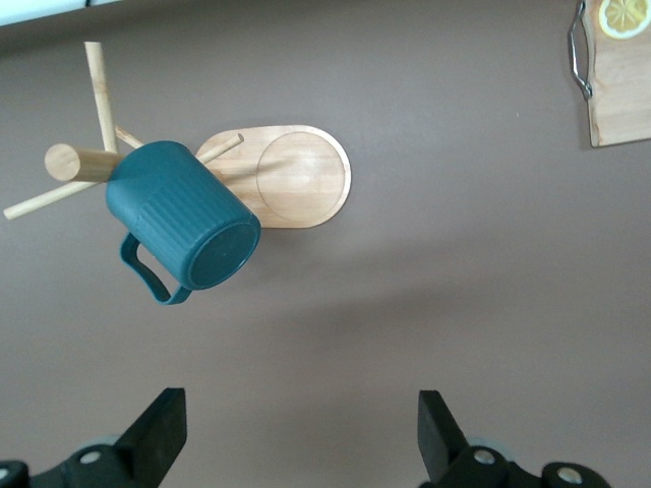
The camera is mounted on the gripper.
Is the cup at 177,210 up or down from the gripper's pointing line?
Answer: Up.
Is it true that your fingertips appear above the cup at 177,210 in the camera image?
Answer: No.
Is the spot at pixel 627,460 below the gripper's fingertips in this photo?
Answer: Yes.
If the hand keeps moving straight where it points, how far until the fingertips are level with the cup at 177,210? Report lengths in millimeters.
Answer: ~124 mm.
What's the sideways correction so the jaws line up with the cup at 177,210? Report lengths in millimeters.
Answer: Left: 98 mm.
